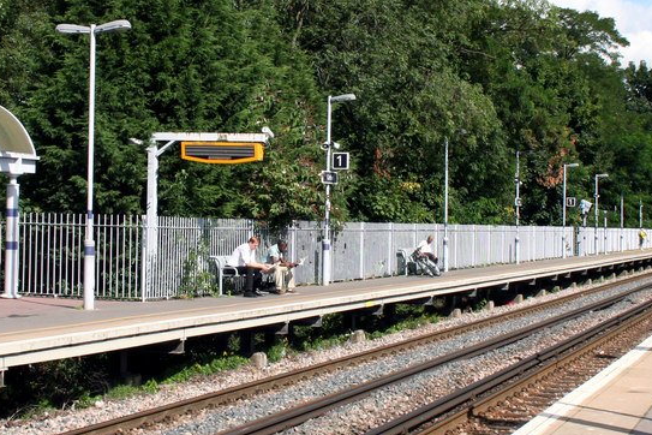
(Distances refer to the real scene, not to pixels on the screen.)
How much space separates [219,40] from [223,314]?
1025 cm

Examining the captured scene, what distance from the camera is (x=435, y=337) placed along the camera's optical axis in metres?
20.6

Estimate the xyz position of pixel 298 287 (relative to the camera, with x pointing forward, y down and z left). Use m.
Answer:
(24.56, 1.67, 0.66)

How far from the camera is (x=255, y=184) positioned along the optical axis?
24.9 metres

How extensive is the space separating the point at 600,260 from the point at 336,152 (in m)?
27.4

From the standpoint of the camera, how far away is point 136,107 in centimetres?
2255

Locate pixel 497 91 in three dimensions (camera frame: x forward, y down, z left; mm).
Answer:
(64818, -7977, -10911)

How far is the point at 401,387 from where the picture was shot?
13.9 m

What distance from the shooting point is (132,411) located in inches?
496

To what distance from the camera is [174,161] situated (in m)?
23.0

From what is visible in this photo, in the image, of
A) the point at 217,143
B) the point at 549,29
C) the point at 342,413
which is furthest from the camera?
the point at 549,29

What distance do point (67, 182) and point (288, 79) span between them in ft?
33.8

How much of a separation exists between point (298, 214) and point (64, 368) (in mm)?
10942

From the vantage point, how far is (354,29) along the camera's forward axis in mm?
37122

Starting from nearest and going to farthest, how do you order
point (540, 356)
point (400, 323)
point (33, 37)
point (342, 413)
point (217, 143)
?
point (342, 413) < point (540, 356) < point (217, 143) < point (400, 323) < point (33, 37)

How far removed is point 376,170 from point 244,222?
685 inches

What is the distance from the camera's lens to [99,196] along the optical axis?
22.4 metres

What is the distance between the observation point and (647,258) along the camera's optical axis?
61.7 metres

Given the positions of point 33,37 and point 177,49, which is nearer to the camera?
point 177,49

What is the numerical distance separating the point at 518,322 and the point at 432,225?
446 inches

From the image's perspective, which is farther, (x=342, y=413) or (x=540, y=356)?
(x=540, y=356)

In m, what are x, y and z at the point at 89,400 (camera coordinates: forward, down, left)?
(13.25, 2.33, 3.02)
